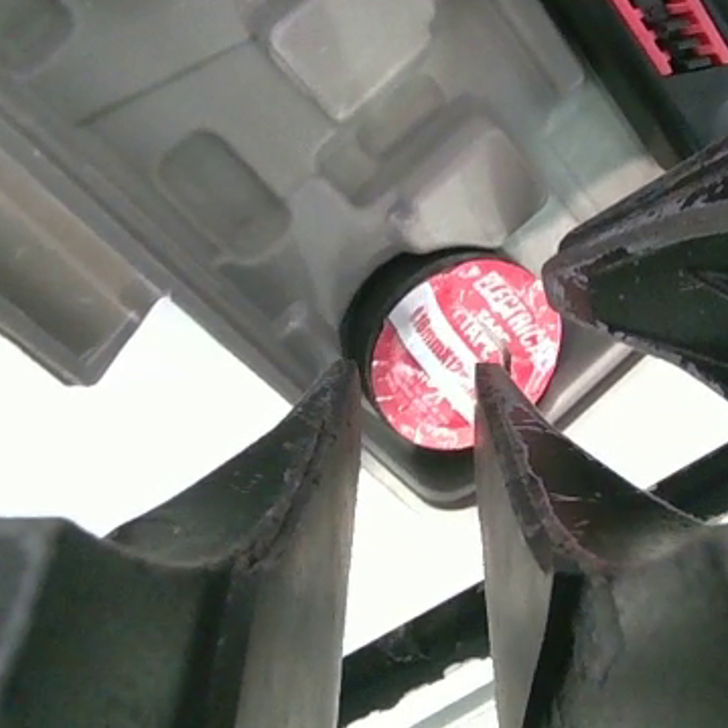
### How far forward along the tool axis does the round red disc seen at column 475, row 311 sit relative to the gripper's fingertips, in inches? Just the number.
0.7

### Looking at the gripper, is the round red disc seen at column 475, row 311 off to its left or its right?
right

